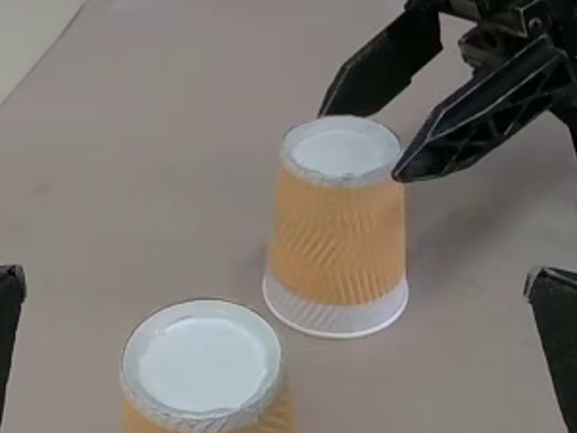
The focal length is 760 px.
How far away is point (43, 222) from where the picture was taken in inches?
16.73

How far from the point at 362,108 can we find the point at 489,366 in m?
0.14

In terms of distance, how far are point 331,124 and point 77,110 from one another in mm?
251

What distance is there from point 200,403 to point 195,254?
0.18m

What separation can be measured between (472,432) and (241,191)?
7.76 inches

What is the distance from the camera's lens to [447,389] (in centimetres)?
32.8

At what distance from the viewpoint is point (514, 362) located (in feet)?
1.11

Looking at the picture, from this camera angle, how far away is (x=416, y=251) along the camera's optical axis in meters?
0.40

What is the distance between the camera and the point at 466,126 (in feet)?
1.00

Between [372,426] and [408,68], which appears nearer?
[372,426]

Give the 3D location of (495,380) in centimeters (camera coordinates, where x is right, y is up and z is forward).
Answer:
(8.8, -7.1, 33.2)

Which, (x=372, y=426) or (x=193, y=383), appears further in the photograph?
(x=372, y=426)

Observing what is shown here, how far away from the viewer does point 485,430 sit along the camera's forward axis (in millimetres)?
312

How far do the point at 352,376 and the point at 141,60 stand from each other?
1.146ft

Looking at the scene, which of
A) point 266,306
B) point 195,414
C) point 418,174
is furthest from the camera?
point 266,306

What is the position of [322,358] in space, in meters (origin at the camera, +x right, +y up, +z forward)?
(0.015, -0.064, 0.343)

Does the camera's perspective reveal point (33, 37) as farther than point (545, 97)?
Yes

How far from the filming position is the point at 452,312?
365mm

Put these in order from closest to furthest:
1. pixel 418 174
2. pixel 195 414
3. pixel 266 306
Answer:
1. pixel 195 414
2. pixel 418 174
3. pixel 266 306

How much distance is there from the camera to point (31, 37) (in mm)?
628

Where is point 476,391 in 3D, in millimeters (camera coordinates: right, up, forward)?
(79, -74, 327)

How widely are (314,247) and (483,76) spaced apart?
0.10 meters

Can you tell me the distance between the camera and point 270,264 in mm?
373
